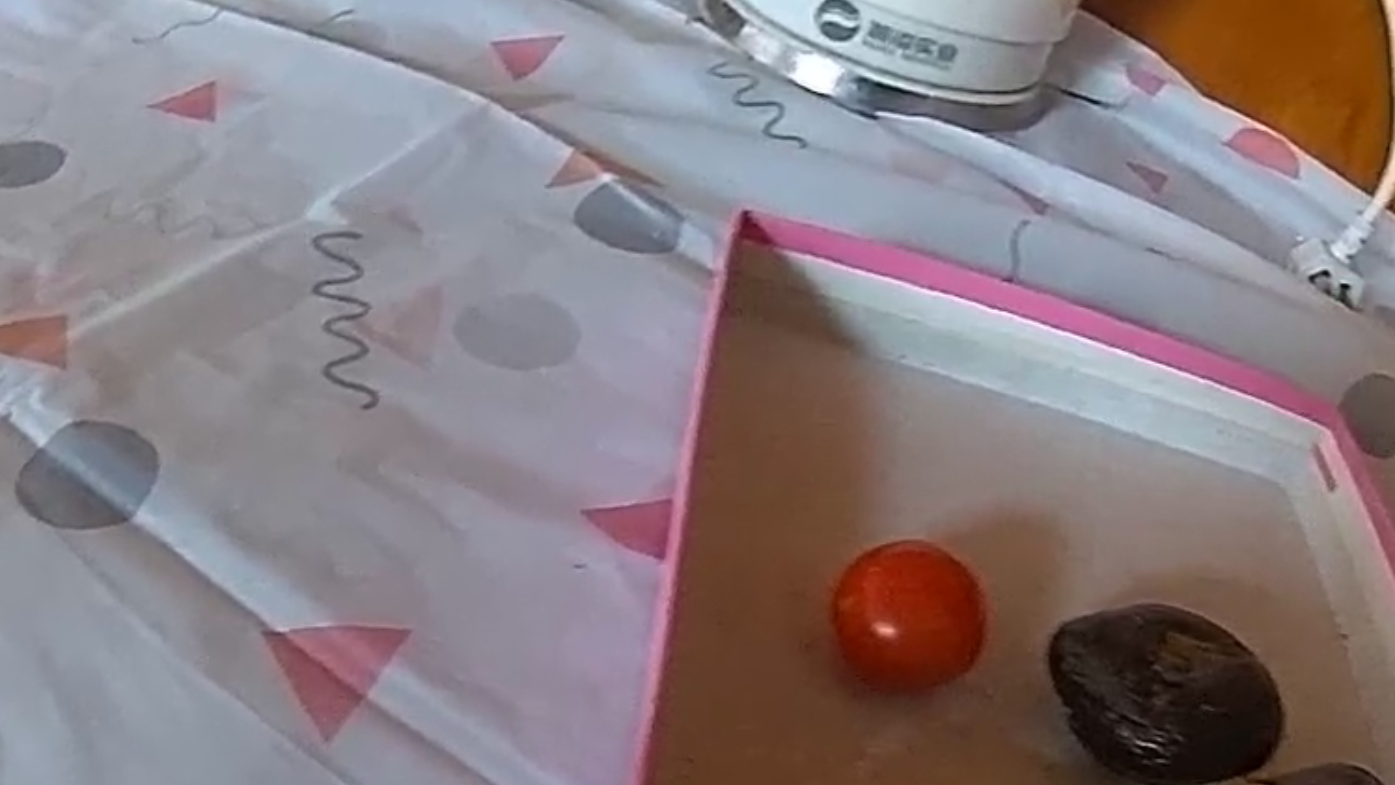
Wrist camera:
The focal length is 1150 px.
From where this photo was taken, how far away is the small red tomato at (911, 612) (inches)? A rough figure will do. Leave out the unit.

8

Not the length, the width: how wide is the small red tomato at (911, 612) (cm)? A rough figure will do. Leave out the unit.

3

